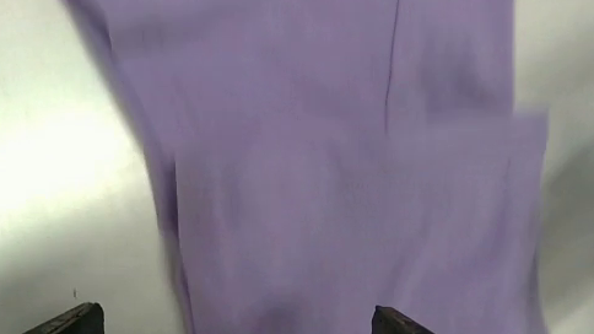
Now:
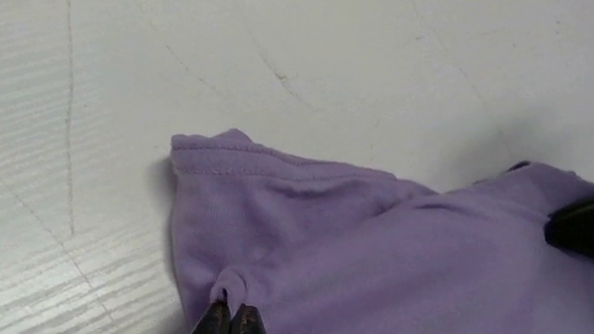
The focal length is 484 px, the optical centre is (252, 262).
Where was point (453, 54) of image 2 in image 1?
out of view
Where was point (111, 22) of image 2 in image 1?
out of view
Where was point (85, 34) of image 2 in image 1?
out of view
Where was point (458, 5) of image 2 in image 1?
out of view
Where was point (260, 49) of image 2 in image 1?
out of view
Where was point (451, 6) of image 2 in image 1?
out of view
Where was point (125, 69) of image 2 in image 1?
out of view
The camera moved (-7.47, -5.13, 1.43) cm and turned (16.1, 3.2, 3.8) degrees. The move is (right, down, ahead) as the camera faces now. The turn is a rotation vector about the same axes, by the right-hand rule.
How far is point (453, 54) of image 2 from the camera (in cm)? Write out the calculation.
Same point in image 1: out of view, so can't triangulate
Depth by eye: about 28.4 cm
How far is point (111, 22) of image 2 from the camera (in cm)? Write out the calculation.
Same point in image 1: out of view, so can't triangulate
Depth by eye: about 19.3 cm
